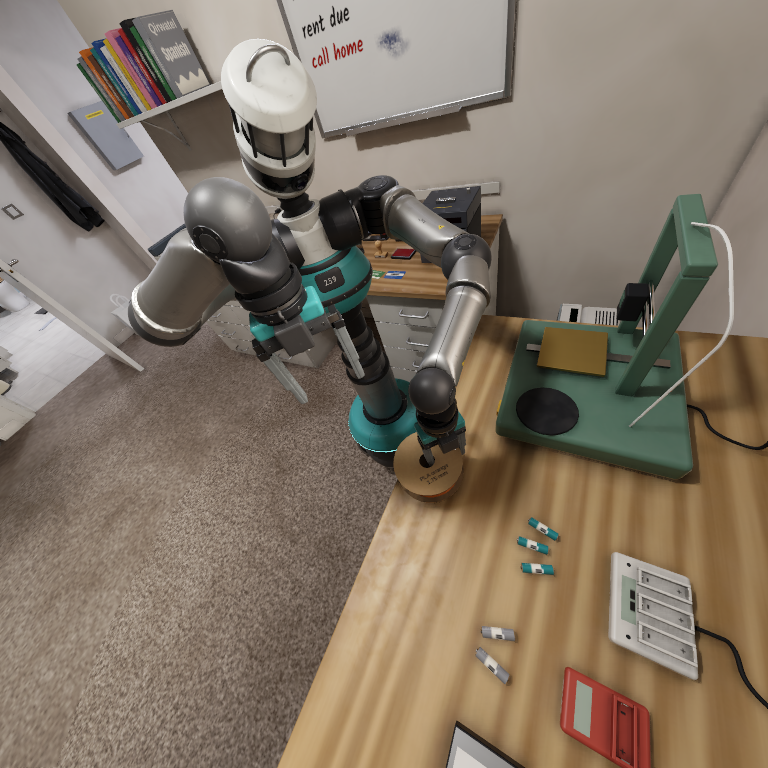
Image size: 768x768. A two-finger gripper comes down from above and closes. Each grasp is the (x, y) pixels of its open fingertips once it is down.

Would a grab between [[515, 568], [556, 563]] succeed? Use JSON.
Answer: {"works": true}

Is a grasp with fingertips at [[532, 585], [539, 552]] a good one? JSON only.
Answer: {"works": false, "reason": "blocked"}

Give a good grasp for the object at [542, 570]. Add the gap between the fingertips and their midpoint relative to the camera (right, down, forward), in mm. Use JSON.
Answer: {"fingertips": [[534, 556], [538, 582]], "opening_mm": 37, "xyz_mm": [261, 317, 510]}

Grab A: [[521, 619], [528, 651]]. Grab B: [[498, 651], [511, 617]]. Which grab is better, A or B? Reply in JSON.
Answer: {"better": "B", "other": "misses"}

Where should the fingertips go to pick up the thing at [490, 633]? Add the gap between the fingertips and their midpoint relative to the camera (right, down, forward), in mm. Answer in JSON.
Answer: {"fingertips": [[495, 618], [500, 649]], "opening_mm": 38, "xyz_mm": [180, 395, 473]}

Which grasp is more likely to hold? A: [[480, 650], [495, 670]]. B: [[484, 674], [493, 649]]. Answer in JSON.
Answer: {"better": "B", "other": "too_narrow"}

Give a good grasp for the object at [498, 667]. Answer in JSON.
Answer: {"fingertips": [[484, 676], [497, 650]]}

